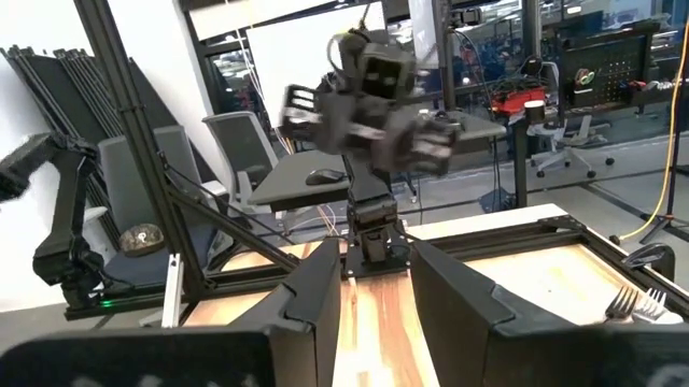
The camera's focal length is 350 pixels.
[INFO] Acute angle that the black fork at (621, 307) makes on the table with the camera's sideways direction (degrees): 37
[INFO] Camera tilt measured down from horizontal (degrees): 20
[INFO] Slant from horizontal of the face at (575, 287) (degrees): 0
